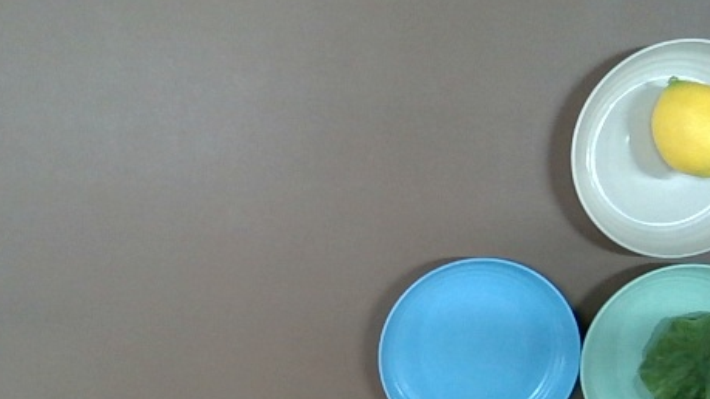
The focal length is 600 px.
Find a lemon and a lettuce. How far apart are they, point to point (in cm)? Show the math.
Lemon: pixel (698, 127), depth: about 50.3 cm
Lettuce: pixel (699, 367), depth: about 58.0 cm
Difference in the image plane: about 22.1 cm
Depth difference = 58.0 - 50.3 = 7.7 cm
Total distance = sqrt(difference in the image plane^2 + depth difference^2) = sqrt(22.1^2 + 7.7^2) = 23.4 cm
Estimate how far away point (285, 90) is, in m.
0.575
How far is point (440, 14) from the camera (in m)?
0.557
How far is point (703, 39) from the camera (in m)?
0.550
